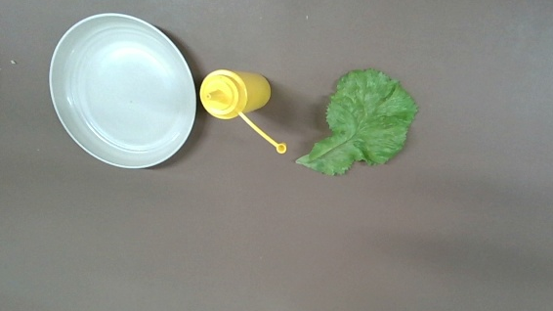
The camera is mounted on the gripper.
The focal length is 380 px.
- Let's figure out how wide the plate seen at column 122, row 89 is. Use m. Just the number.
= 0.200
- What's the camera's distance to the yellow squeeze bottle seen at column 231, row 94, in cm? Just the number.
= 36.1
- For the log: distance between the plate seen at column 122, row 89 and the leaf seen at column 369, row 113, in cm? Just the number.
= 33.6
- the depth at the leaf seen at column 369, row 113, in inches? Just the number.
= 19.4
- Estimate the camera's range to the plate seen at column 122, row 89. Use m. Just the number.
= 0.511
